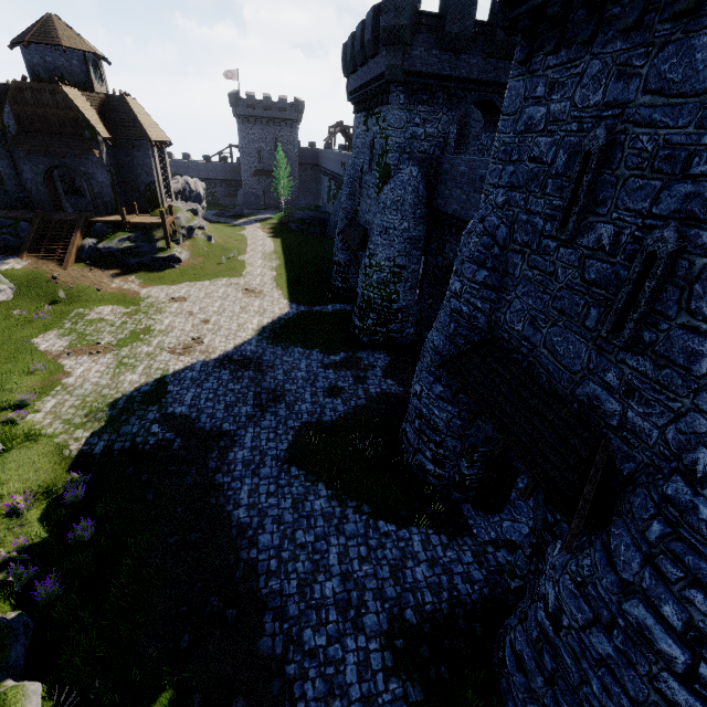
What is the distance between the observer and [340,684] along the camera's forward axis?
838 cm

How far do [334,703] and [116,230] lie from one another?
33.7 meters

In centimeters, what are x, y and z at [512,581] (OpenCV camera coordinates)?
(439, 632, 979)

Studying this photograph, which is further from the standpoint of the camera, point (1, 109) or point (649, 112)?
point (1, 109)

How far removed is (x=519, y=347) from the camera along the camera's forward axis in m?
9.35

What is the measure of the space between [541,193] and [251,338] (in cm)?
1767

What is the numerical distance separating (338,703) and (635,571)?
23.2 feet

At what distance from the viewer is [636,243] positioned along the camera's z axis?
623 cm

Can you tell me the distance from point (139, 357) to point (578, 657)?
20843 millimetres

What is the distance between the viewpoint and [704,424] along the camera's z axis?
5359mm

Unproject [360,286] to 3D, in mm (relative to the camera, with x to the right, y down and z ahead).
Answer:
(468, -4354, 23031)

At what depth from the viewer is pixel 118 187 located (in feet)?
105

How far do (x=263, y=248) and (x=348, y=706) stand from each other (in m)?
39.6

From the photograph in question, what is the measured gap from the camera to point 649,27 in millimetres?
5871

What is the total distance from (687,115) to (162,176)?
41625mm

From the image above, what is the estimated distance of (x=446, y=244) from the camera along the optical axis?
19.8 meters

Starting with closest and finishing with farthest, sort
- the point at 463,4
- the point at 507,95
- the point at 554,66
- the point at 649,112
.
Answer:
the point at 649,112 → the point at 554,66 → the point at 507,95 → the point at 463,4

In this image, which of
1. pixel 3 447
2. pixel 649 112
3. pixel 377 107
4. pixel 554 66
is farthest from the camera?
pixel 377 107

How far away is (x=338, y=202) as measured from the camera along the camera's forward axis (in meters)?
47.0

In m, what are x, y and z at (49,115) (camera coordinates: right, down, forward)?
(-23.26, -18.19, 27.02)

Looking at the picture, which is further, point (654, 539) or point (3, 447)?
point (3, 447)

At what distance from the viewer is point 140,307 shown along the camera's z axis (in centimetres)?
2445
